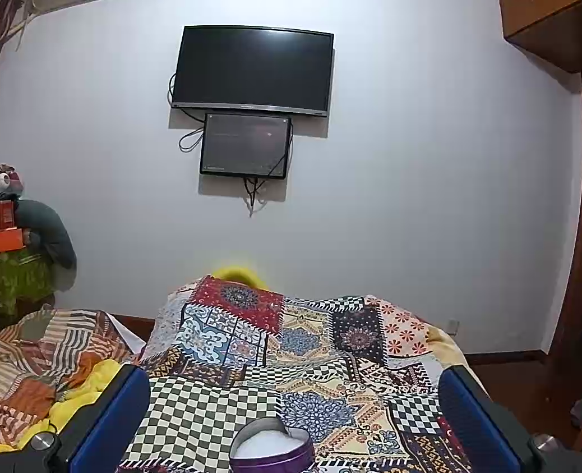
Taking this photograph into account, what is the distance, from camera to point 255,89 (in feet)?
4.884

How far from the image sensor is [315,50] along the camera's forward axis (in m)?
1.478

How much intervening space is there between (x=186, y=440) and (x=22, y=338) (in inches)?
36.25

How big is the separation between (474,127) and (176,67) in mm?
1566

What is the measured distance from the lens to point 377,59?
156.5cm

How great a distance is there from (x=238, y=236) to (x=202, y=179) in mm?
325

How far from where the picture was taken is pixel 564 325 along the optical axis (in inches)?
65.30

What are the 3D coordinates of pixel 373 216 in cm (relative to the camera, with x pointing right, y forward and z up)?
(40.9, 168.1, 10.4)

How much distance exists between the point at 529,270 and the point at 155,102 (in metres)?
2.343

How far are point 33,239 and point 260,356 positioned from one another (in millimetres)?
1326

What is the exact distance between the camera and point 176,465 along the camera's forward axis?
1.045 ft

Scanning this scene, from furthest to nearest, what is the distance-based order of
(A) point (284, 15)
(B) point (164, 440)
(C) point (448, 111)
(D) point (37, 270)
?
(C) point (448, 111) > (A) point (284, 15) > (D) point (37, 270) > (B) point (164, 440)

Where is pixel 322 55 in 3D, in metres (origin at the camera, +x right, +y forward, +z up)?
(0.145, 1.483, 0.868)

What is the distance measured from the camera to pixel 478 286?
178.5 centimetres

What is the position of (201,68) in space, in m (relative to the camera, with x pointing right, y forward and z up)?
(-0.417, 1.456, 0.798)

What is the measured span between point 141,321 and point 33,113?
1.457 metres

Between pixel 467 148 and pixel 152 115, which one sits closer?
pixel 152 115

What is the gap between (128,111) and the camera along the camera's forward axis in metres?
1.520

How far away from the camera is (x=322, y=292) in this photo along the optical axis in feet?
5.665

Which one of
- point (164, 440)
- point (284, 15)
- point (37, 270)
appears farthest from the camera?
point (284, 15)

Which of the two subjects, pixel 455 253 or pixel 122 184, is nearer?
pixel 122 184

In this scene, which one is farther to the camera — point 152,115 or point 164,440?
point 152,115

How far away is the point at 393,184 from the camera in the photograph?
166.4cm
